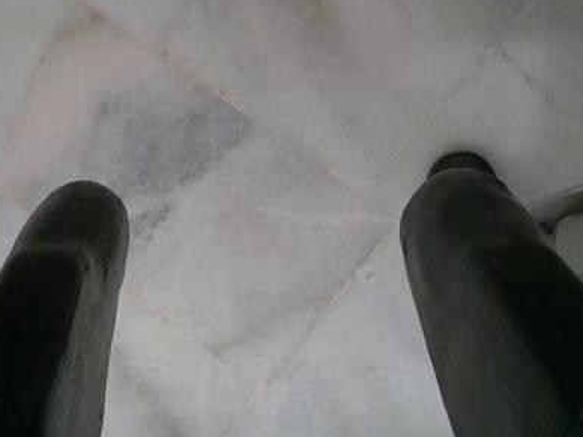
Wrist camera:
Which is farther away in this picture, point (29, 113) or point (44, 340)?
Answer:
point (29, 113)
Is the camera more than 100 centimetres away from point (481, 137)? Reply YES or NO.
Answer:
NO
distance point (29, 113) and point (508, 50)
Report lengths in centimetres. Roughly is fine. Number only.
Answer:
49
